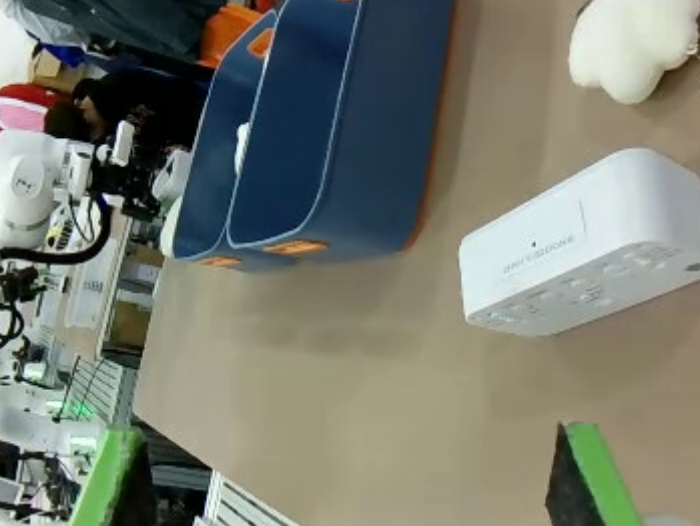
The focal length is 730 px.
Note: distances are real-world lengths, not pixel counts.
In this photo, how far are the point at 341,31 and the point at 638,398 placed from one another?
545 millimetres

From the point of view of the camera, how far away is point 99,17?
2.21m

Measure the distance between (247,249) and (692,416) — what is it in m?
0.46

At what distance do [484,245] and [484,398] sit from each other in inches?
5.05

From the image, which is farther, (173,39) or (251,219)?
(173,39)

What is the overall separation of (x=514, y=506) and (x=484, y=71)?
334 millimetres

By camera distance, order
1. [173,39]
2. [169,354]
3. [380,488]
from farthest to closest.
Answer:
1. [173,39]
2. [169,354]
3. [380,488]

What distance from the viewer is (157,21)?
2244mm

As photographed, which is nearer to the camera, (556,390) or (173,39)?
(556,390)

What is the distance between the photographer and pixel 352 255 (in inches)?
25.69

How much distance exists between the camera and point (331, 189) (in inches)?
21.31

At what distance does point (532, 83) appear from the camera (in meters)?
0.51

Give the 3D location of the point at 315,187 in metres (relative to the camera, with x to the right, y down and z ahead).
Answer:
(-0.035, -0.078, 0.755)

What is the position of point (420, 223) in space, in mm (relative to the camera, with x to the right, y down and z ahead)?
(57, -32, 591)

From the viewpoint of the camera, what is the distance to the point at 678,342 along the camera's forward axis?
1.141 feet

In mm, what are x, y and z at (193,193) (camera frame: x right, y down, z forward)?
(-195, -86, 893)

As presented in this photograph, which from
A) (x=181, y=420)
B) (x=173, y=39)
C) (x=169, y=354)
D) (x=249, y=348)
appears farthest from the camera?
(x=173, y=39)

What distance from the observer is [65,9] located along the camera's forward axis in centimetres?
219.2

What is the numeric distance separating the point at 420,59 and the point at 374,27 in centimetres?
5.3

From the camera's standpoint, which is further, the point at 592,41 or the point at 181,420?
the point at 181,420

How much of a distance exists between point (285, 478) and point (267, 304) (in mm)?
218

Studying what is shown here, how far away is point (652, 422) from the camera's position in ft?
1.14

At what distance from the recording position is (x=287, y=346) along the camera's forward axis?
755 mm
